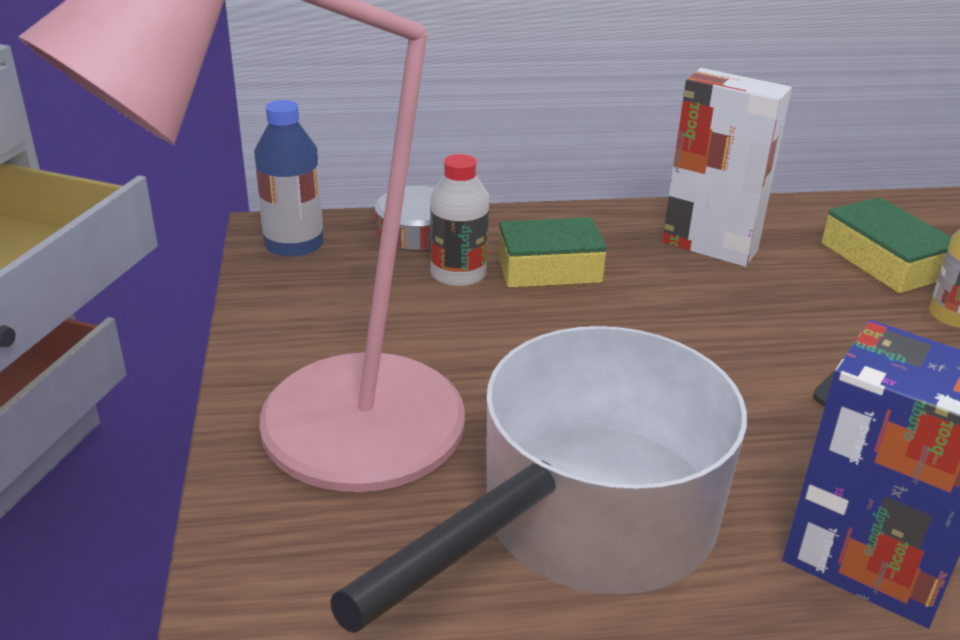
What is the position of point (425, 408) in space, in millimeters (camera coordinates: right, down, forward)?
(-42, 68, 769)

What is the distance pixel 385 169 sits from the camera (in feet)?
4.460

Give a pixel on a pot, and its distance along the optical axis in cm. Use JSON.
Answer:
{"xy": [596, 433], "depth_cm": 77.1}

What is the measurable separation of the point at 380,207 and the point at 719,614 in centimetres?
54.0

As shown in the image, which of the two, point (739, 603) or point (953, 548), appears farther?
point (739, 603)

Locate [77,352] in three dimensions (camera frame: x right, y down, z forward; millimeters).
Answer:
(-627, 51, 1560)

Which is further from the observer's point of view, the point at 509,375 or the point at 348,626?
the point at 509,375

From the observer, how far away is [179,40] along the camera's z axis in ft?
1.622

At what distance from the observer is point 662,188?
1431 millimetres

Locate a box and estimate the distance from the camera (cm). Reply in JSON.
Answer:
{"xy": [724, 164], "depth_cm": 95.5}

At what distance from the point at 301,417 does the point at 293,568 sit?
13.5 cm

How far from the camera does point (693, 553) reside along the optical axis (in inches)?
25.52

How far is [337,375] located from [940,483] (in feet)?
1.454

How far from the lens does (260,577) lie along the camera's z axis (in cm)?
64.9

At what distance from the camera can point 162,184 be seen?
2640 mm

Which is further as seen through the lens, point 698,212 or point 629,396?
point 698,212

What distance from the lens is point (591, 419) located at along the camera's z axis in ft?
2.535

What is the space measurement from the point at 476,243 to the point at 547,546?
14.51 inches

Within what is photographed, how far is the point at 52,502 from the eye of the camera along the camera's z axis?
5.445 feet
